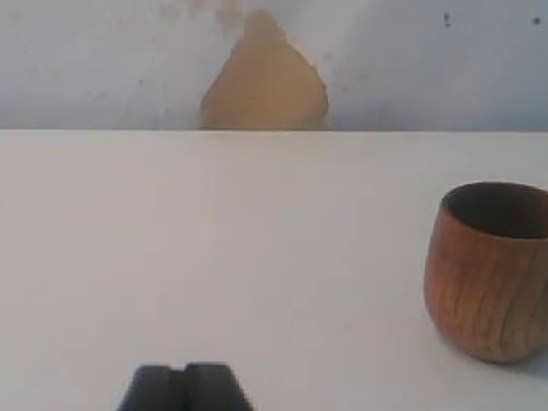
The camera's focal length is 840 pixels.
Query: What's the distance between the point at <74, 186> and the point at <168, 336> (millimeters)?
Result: about 186 millimetres
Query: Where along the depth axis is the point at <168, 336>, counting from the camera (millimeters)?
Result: about 404 millimetres
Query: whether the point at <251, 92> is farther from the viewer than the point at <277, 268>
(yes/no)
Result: yes
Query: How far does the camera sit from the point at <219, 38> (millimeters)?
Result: about 641 millimetres
